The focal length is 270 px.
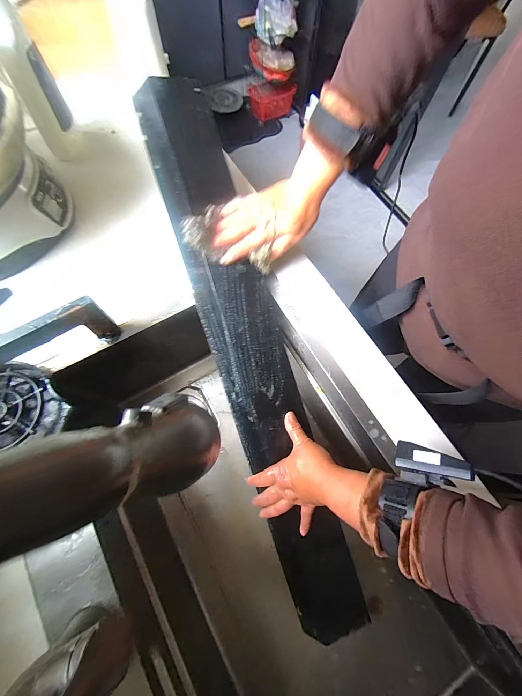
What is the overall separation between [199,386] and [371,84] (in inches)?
20.82

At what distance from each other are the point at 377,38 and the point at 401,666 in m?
0.84

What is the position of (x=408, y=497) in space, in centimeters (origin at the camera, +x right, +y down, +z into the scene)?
(14.1, 14.4, 26.1)

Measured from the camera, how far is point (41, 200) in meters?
0.41

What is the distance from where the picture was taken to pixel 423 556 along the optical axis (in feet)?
0.75

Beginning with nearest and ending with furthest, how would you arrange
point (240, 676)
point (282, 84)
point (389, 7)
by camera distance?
point (389, 7)
point (240, 676)
point (282, 84)

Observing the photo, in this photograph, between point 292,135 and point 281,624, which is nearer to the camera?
point 281,624

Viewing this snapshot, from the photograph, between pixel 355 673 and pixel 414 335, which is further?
pixel 355 673

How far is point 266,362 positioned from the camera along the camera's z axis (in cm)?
41.6

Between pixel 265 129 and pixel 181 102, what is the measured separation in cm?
161.2

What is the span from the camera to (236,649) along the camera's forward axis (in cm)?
44.4

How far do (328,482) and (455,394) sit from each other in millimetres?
196

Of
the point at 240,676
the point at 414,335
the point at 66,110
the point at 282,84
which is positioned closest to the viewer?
the point at 414,335

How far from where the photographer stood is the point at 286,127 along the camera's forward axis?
5.565ft

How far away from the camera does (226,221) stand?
390 mm

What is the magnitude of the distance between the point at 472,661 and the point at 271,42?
2.16 metres

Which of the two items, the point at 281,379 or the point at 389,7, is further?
the point at 281,379

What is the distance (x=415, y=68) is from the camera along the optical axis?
0.27 m

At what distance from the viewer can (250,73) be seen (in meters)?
1.66

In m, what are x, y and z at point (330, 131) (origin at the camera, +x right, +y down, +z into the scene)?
(0.080, -0.250, 0.314)

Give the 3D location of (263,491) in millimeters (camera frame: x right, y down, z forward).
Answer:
(4, 216, 410)

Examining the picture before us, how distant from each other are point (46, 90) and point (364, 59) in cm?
50.6

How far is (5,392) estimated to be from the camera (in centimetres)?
34.3
